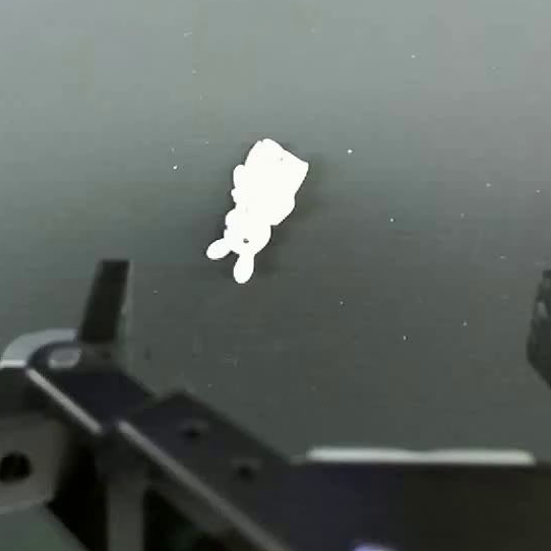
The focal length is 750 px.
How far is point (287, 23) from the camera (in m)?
0.490
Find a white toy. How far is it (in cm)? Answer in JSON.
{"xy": [270, 176], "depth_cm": 49.8}
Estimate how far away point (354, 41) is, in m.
0.493
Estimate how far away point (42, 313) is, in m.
0.558
